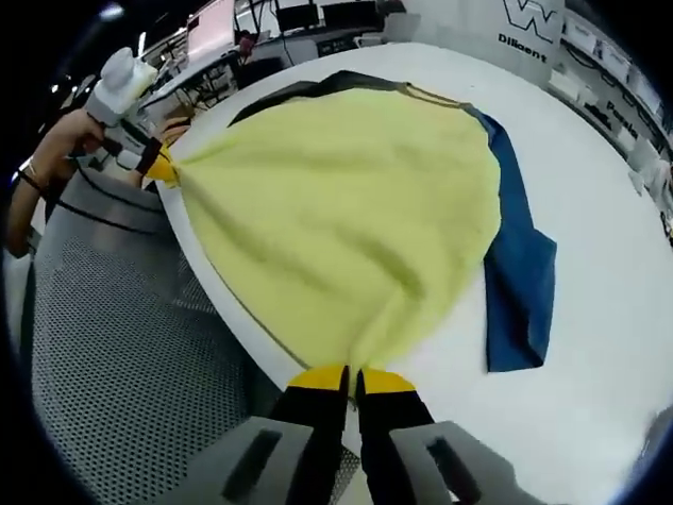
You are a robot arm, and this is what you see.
**Question:** Nearer to camera: the point at column 398, row 377, or the point at column 273, row 295? Answer in a sentence.
**Answer:** I'd say the point at column 398, row 377.

**Question:** Nearer to camera: the point at column 447, row 87, or the point at column 399, row 301? Answer in a sentence.
**Answer:** I'd say the point at column 399, row 301.

**Question:** Nearer to camera: the point at column 372, row 238, or the point at column 236, row 222? Answer in a sentence.
**Answer:** I'd say the point at column 372, row 238.

**Question:** Distance from camera to the point at column 204, row 289: does it exceed 240 mm? True or false?
**Answer:** false

**Question:** how far apart the point at column 447, row 87 and the point at column 204, row 289
Report lengths in millimetres. Answer in a sentence.
**Answer:** It's about 504 mm.

